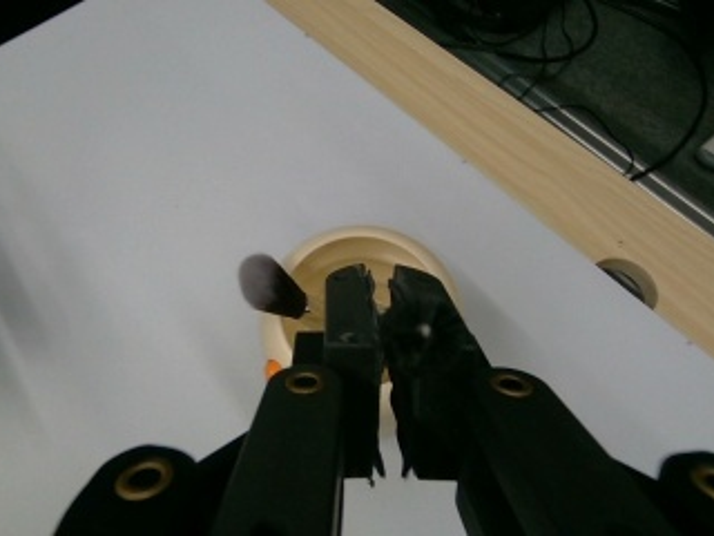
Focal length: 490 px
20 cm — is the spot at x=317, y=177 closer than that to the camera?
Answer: No.
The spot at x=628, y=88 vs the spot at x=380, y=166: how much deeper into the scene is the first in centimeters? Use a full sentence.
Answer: Relative to the camera, the spot at x=628, y=88 is deeper than the spot at x=380, y=166 by 101.1 cm.
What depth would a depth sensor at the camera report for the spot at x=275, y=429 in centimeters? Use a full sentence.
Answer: Judging by eye, the spot at x=275, y=429 is 6.4 cm from the camera.
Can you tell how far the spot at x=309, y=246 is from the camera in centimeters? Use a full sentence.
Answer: The spot at x=309, y=246 sits 24.8 cm from the camera.
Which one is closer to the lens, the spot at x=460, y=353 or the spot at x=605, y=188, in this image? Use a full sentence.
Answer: Looking at the spot at x=460, y=353 and the spot at x=605, y=188, what sits nearer the lens is the spot at x=460, y=353.
